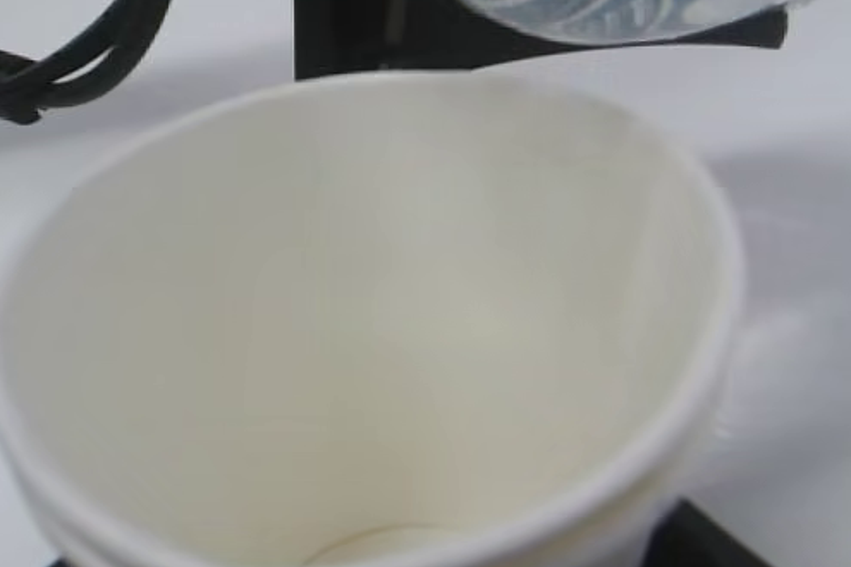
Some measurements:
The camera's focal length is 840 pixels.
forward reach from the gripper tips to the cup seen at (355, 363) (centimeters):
1.8
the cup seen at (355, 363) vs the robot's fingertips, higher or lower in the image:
higher
